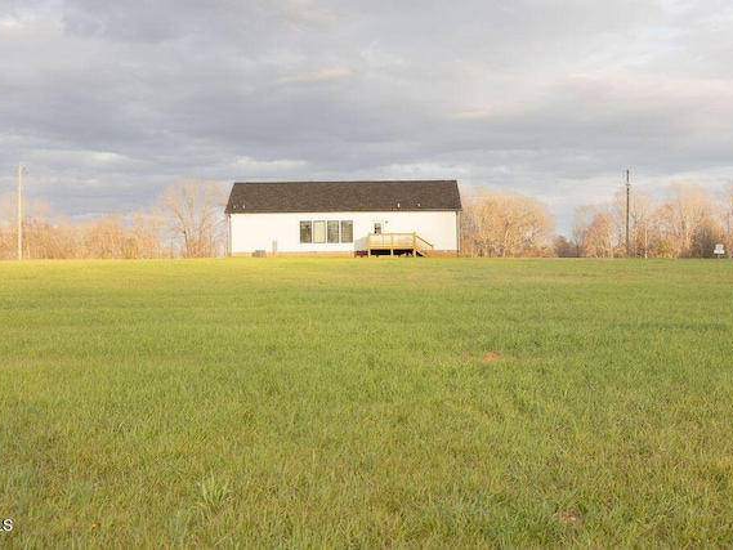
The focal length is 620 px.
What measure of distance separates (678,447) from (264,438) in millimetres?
2847

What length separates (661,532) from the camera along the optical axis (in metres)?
3.10

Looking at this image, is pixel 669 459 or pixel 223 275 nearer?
pixel 669 459

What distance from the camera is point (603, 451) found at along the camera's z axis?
13.5ft

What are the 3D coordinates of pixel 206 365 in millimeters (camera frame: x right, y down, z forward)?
(-1783, 1008, 6928)

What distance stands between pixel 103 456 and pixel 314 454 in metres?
1.36

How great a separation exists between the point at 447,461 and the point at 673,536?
1360mm

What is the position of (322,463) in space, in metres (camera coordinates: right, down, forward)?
(-0.28, 1.20, 3.93)

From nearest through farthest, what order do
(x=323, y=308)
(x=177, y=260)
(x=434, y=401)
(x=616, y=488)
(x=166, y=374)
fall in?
1. (x=616, y=488)
2. (x=434, y=401)
3. (x=166, y=374)
4. (x=323, y=308)
5. (x=177, y=260)

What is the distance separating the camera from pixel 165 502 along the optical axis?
11.1 feet

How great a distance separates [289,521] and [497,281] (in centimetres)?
1703

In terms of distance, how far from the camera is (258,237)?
44620 millimetres

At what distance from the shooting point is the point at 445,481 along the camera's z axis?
12.0ft

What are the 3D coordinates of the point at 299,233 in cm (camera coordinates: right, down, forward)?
(-482, -297, 4452)

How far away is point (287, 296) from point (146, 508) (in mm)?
11578

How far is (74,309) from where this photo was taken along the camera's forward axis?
12.5 m

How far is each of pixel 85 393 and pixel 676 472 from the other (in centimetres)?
482

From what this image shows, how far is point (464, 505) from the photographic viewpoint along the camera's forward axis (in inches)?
130

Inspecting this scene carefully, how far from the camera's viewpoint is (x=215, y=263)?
102 feet

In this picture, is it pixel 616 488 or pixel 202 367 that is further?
pixel 202 367

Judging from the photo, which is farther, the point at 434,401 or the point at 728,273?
the point at 728,273

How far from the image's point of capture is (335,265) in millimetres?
28804

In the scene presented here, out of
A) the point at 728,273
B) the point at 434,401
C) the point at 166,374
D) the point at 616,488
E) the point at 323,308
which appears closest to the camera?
the point at 616,488
